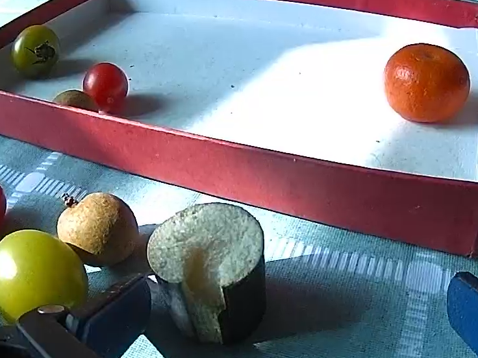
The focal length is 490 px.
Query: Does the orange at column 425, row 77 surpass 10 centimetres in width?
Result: no
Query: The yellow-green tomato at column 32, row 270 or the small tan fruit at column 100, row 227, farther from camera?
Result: the small tan fruit
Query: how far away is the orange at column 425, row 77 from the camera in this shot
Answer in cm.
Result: 22.5 centimetres
